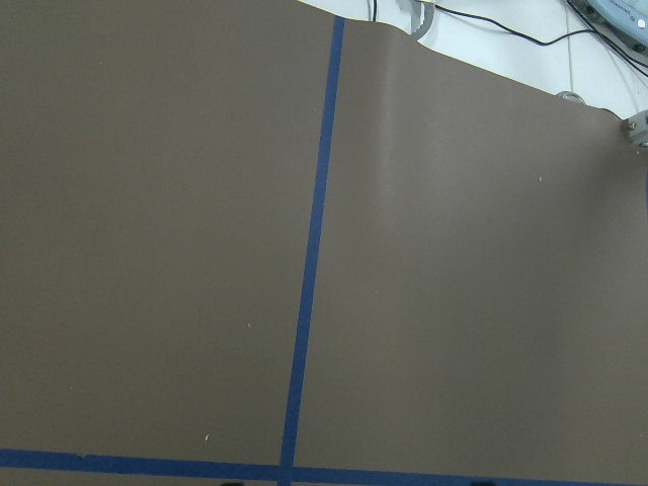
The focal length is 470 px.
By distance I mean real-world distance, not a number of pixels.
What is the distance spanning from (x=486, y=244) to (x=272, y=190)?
211mm

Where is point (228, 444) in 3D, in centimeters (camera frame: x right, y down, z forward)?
(-6.7, 14.0, 32.9)

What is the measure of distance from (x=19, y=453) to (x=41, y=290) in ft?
0.332

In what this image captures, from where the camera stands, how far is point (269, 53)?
41.5 cm

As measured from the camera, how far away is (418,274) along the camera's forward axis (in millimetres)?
414

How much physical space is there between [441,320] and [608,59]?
61.8 centimetres

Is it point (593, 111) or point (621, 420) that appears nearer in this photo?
point (621, 420)

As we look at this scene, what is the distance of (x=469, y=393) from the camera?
1.325 feet

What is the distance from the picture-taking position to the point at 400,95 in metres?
0.453

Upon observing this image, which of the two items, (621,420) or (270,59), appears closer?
(270,59)

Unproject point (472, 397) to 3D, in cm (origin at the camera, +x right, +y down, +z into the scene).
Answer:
(12.7, 13.1, 40.4)

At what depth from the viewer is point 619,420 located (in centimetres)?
45.3

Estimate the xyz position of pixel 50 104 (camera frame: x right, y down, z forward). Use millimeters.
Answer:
(-199, -102, 341)

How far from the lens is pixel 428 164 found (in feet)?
1.464

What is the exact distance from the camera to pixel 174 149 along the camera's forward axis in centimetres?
36.5

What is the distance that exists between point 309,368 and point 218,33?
0.948ft

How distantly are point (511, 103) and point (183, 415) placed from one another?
439 millimetres

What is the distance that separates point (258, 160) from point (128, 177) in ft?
0.332

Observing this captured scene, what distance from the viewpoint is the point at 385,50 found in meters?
0.459

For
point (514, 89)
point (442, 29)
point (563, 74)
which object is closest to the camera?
point (514, 89)

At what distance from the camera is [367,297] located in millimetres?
392

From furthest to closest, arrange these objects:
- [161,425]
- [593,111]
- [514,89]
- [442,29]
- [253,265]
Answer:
[442,29]
[593,111]
[514,89]
[253,265]
[161,425]

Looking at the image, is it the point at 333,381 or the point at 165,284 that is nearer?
the point at 165,284
